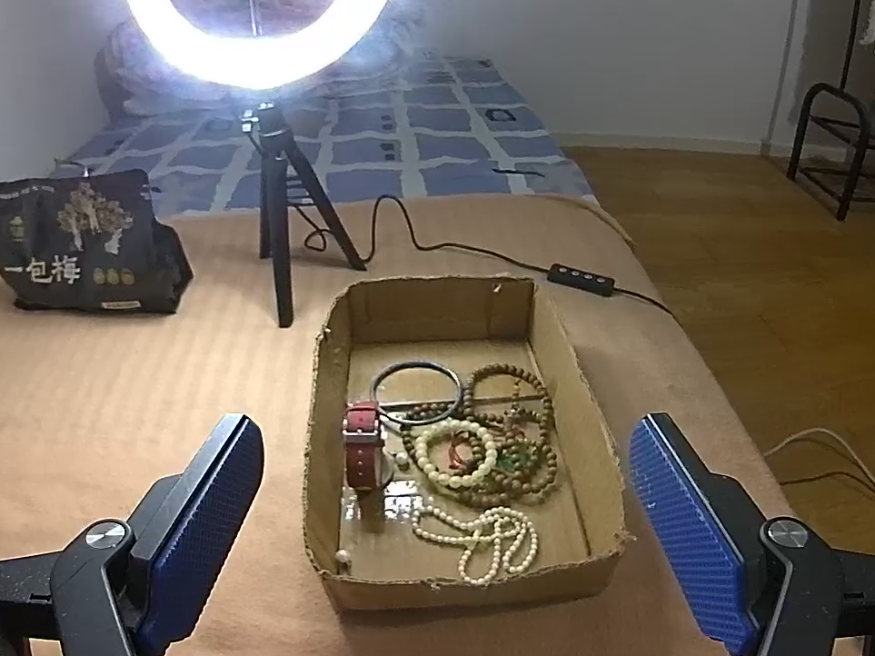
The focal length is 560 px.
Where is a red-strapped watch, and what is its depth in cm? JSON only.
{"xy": [369, 463], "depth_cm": 32.1}
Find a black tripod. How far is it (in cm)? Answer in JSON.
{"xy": [268, 127], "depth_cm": 48.3}
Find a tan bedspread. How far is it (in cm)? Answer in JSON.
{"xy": [1, 427], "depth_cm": 36.3}
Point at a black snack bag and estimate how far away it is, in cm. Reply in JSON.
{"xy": [86, 243], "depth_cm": 48.4}
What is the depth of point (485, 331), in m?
0.482
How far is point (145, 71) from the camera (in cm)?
110.0
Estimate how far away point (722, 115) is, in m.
1.850
